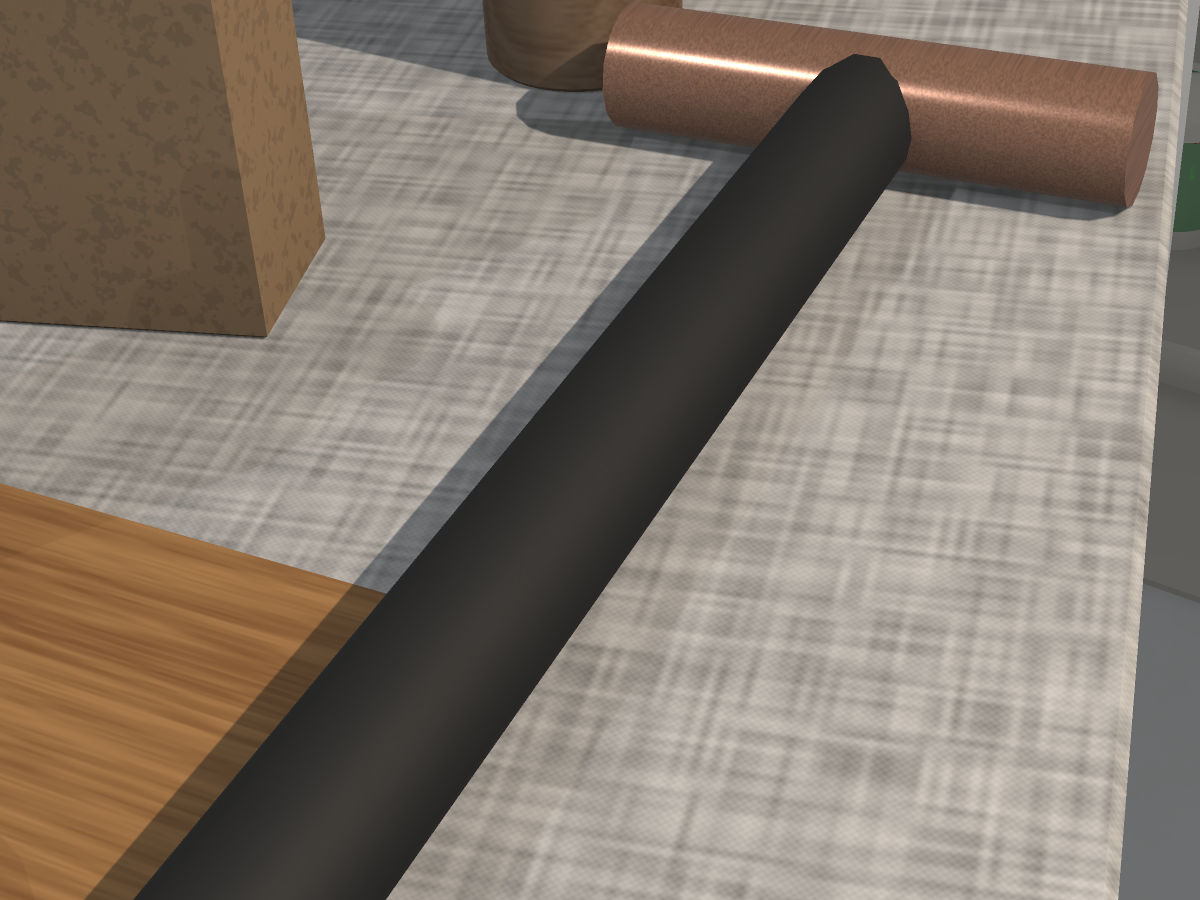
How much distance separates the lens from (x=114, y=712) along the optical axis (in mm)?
311

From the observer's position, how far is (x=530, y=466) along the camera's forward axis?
1.026 ft

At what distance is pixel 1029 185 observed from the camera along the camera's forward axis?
0.417 m

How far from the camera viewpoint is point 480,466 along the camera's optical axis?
35.7 cm

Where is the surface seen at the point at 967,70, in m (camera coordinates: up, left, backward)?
(0.075, -0.072, -0.415)

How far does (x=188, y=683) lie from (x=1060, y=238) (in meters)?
0.194

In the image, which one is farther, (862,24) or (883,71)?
(862,24)

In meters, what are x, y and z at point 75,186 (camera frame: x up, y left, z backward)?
(0.048, 0.095, -0.382)

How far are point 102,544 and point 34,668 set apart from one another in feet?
0.101

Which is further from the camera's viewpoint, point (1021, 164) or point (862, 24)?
point (862, 24)

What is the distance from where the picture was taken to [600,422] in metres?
0.322

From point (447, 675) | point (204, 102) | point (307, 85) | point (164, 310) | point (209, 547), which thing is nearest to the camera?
point (447, 675)

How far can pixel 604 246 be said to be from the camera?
417 millimetres

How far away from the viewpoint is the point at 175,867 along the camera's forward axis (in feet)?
0.826

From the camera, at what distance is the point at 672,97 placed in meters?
0.438

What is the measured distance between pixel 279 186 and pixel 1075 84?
154 mm

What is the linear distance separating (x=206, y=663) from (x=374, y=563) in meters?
0.033

